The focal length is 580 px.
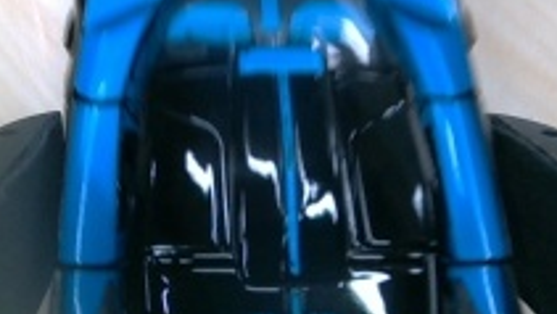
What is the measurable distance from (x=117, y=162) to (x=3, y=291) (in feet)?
0.067

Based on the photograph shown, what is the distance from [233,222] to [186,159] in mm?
10

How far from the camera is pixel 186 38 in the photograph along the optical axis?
3.15 inches

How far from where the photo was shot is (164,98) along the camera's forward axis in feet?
0.248

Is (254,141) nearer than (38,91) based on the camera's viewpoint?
Yes

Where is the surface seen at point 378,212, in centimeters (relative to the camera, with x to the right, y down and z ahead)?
(1.3, 0.7, 7.6)

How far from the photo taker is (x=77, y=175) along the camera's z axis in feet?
0.240

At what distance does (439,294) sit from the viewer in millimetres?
77

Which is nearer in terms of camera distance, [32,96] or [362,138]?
[362,138]

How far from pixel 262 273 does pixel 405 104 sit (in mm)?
30

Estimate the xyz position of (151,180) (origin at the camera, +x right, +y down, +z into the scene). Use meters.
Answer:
(-0.016, 0.003, 0.073)

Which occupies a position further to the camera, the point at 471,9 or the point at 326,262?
the point at 471,9

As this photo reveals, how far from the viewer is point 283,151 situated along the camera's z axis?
2.81 inches

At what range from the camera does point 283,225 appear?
0.232 feet

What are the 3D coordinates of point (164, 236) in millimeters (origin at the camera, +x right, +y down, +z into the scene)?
(-14, 10, 71)

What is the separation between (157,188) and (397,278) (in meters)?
0.032

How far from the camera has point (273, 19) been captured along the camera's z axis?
0.267 ft

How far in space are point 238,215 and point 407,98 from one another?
28mm

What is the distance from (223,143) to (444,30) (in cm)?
3.6

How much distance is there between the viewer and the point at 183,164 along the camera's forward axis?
72mm

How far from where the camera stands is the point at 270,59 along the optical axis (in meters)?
0.075
